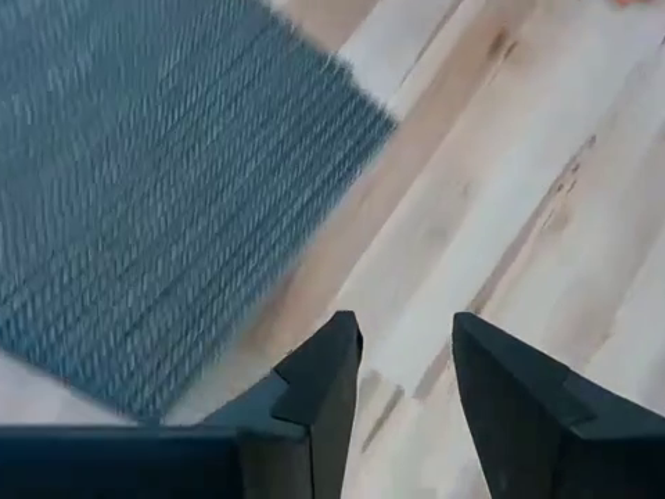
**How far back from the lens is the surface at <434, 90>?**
0.294 metres

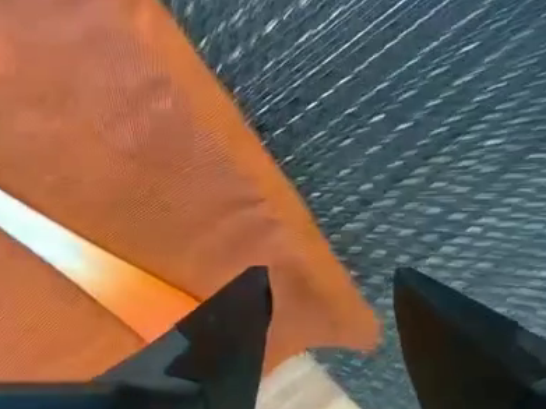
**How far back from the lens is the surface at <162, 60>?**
0.107 metres

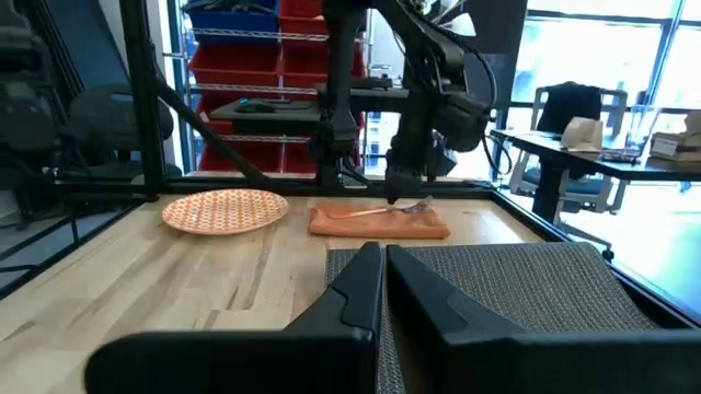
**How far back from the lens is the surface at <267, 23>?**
2.473 metres

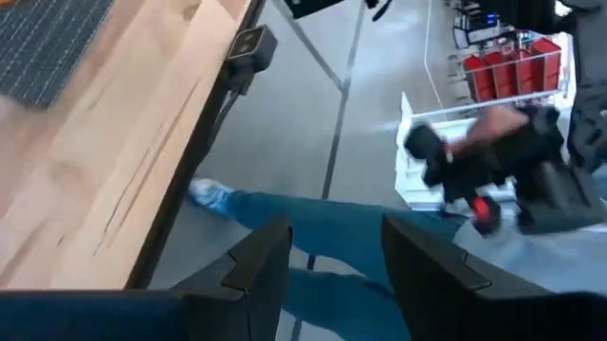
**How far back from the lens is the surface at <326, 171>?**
2.078 metres

